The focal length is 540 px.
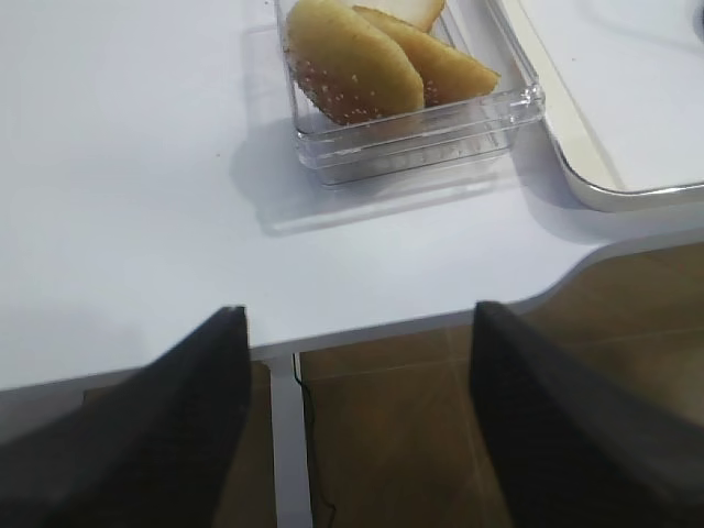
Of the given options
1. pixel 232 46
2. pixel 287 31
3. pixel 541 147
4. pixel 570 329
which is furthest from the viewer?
pixel 570 329

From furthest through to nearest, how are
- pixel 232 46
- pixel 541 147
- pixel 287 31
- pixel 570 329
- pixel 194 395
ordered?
pixel 570 329, pixel 232 46, pixel 541 147, pixel 287 31, pixel 194 395

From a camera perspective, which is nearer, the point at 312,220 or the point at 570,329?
the point at 312,220

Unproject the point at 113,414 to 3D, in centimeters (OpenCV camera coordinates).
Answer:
(-3.3, 2.4, 7.4)

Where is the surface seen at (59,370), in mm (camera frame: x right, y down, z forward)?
(-156, 70, 290)

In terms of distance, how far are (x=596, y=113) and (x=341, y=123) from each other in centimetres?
16.1

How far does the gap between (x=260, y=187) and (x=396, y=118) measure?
103 mm

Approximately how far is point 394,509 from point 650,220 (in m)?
0.87

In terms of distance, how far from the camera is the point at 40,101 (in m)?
0.41

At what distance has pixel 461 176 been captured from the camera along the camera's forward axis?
0.33m

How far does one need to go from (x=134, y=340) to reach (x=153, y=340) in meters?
0.01

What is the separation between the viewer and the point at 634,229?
300 mm

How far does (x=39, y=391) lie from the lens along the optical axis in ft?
0.96

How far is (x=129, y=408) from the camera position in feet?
0.25

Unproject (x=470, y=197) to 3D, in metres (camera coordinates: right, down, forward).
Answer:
(0.070, -0.025, 0.322)

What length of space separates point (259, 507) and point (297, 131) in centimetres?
93.4

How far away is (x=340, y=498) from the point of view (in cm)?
101.7

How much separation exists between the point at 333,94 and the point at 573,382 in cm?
24.4

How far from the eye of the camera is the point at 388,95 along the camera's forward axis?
0.941ft

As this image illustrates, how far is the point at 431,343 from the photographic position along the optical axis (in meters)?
1.18

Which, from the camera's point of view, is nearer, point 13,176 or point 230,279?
point 230,279

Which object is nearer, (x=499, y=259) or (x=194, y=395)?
(x=194, y=395)

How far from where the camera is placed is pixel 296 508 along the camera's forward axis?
96.4cm
